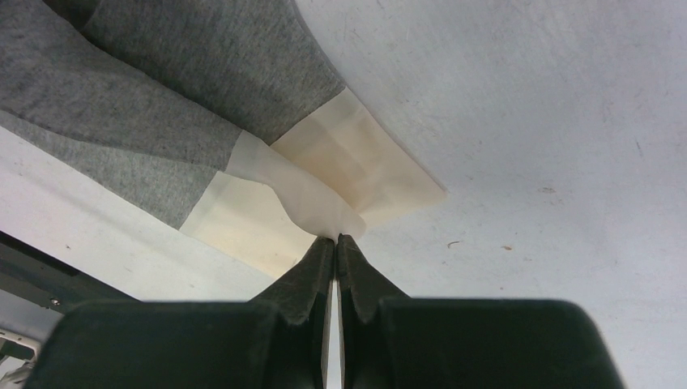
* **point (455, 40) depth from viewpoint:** 11.7 centimeters
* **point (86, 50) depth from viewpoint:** 13.6 centimeters
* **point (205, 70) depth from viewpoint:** 14.2 centimeters
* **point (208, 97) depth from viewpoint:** 15.1 centimeters
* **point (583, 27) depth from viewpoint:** 10.7 centimeters
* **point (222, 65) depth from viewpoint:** 13.8 centimeters
